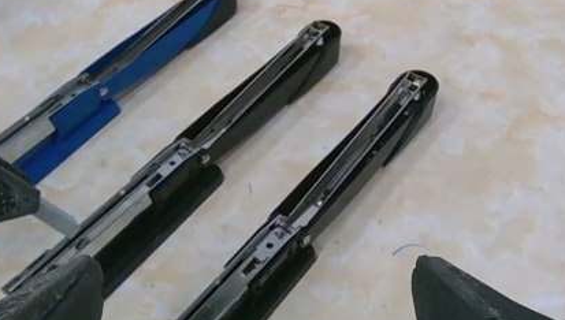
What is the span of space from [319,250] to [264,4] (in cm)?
23.7

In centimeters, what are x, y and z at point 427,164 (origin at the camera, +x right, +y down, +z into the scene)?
(9.1, 0.3, 37.3)

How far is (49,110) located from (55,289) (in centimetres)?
31.4

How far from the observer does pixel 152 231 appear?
351mm

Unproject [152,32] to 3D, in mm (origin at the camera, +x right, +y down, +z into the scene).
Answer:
(-97, -95, 443)

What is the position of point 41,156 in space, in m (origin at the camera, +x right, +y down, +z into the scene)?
(-0.164, -0.002, 0.401)

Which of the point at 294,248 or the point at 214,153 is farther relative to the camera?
the point at 214,153

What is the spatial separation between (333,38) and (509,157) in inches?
5.63

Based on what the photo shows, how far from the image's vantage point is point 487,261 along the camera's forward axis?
0.326 meters

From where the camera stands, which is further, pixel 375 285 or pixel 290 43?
pixel 290 43

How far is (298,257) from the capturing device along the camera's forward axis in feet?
1.080

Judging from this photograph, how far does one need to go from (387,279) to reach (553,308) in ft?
0.283

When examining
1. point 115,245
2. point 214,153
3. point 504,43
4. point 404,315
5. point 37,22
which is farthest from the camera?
point 37,22

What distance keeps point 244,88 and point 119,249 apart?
13.2cm

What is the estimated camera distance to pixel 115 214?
338 millimetres

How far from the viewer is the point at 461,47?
43.6 centimetres

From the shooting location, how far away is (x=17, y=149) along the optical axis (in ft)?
1.274

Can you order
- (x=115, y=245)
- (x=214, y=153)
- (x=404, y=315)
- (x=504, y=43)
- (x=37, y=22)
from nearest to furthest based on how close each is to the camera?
(x=404, y=315)
(x=115, y=245)
(x=214, y=153)
(x=504, y=43)
(x=37, y=22)

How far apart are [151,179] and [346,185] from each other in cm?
11.6

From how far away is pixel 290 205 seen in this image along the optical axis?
33.4 cm

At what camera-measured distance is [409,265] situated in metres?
0.330

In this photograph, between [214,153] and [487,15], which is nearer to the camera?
[214,153]

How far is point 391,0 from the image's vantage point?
0.477 metres
